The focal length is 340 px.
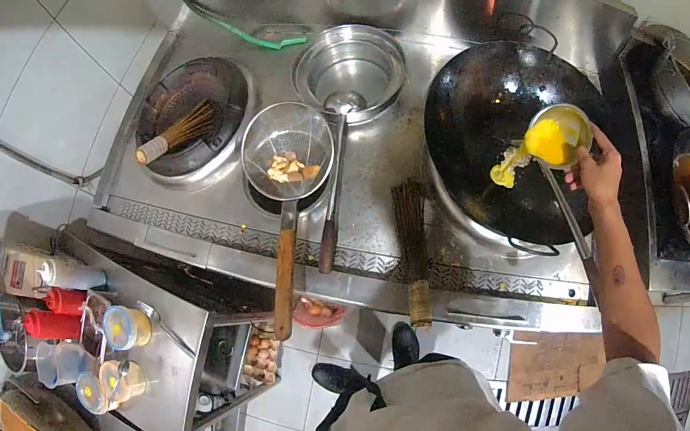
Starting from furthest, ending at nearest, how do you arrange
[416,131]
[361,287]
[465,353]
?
1. [465,353]
2. [416,131]
3. [361,287]

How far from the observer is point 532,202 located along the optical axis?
0.69m

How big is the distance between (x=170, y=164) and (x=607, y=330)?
1002mm

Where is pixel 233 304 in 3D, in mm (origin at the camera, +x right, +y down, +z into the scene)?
(-364, 289, 1047)

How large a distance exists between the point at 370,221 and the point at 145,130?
2.483ft

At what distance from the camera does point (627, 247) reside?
1.126 feet

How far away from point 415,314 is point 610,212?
405mm

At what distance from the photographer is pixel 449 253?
0.75 meters

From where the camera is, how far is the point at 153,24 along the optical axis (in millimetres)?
1004

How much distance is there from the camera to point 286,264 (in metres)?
0.65

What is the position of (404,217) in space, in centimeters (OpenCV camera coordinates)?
(13.2, 0.5, 76.3)

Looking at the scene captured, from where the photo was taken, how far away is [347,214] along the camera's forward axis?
0.81 metres

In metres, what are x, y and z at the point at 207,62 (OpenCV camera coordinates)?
(-0.435, -0.463, 0.925)

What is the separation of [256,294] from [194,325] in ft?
1.27

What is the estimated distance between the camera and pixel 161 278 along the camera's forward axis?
0.94 meters

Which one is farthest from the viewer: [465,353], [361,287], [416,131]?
[465,353]

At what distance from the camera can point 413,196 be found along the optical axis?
76.0 cm

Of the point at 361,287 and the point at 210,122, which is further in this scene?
the point at 210,122

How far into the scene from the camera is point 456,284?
2.400 ft

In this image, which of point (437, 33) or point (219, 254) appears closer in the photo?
point (219, 254)

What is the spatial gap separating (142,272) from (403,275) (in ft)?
2.54

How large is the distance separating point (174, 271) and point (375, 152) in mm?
684

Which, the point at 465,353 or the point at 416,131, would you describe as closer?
the point at 416,131
